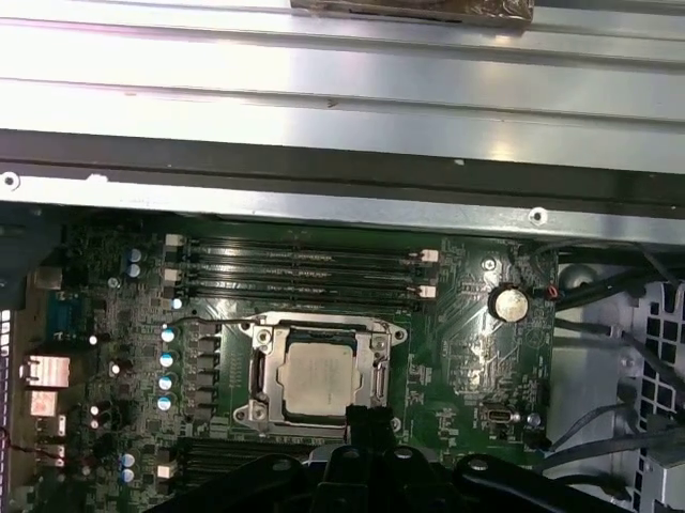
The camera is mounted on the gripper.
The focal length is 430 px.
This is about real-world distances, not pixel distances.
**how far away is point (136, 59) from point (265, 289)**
That's roughly 177 millimeters.

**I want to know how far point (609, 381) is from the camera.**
The depth is 276 millimeters.

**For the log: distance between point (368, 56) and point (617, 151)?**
My estimate is 178 millimeters.

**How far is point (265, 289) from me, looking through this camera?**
Close to 258 millimeters.

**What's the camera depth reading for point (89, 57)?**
That's 278 millimeters.

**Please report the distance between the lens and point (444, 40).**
282 millimeters or so.

